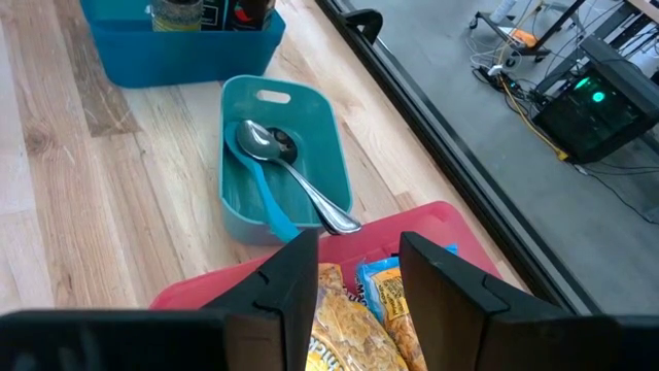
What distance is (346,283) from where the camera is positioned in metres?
0.267

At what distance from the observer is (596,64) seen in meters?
2.186

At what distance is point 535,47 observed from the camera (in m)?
2.851

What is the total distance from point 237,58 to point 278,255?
332mm

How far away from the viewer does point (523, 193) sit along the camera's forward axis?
2.044m

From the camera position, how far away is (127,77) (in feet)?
1.045

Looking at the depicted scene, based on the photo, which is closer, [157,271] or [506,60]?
[157,271]

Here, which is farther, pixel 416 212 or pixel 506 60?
pixel 506 60

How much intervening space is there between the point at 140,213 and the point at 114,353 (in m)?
0.266

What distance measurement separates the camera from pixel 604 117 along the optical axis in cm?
222.1

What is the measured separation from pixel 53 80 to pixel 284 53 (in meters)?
0.258

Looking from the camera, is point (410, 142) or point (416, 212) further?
point (410, 142)

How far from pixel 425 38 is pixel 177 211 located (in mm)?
2972

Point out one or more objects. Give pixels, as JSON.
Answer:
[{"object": "red tray", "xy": [412, 229]}]

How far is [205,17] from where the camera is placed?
332 millimetres

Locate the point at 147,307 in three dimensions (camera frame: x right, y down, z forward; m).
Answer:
(-0.128, 0.085, 0.234)

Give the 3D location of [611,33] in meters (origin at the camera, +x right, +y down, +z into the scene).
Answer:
(1.975, -1.076, 2.327)

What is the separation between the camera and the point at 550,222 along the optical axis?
6.476ft
